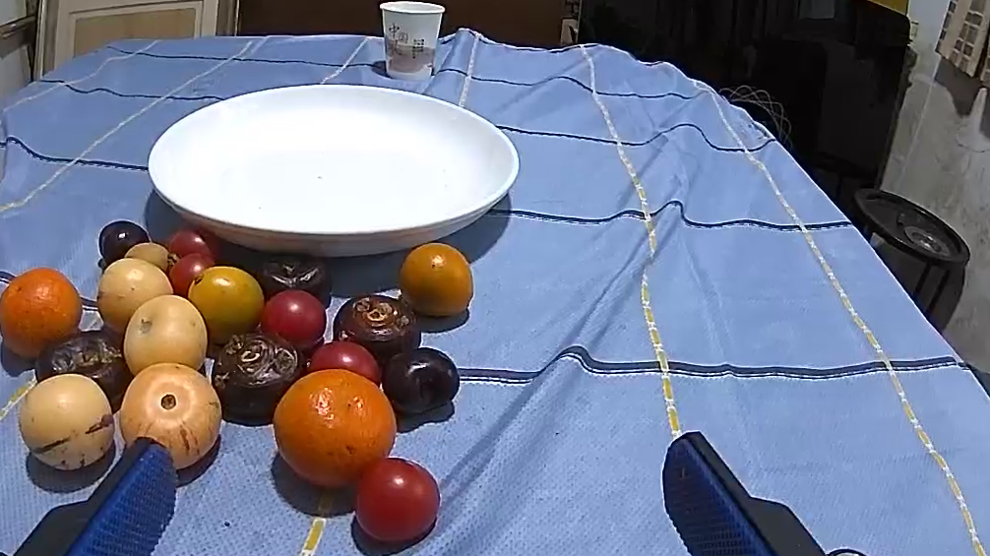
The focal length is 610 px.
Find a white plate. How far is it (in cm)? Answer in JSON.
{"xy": [328, 170], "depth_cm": 44.3}
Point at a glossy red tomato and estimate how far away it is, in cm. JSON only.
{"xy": [399, 494], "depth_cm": 20.0}
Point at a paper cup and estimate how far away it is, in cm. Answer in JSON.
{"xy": [409, 24], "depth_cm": 63.3}
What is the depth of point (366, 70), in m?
0.696
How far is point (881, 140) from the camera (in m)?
1.381
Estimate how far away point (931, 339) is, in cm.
30.3
